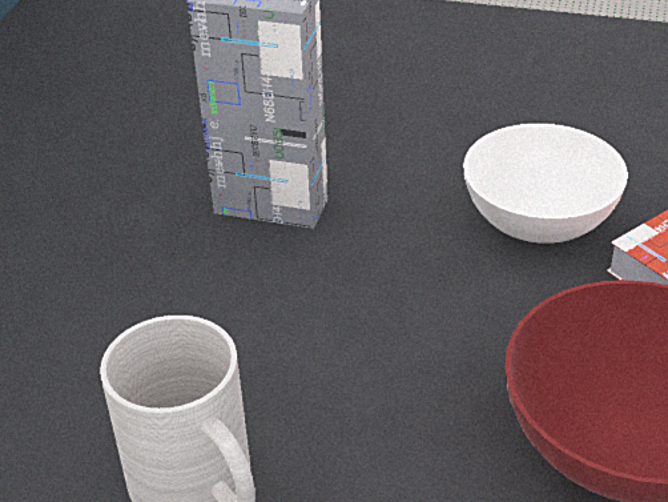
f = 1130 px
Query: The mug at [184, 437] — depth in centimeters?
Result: 61.3 cm
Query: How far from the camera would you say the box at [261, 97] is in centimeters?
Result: 80.6 cm
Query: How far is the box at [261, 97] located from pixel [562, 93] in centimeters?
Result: 32.9 cm
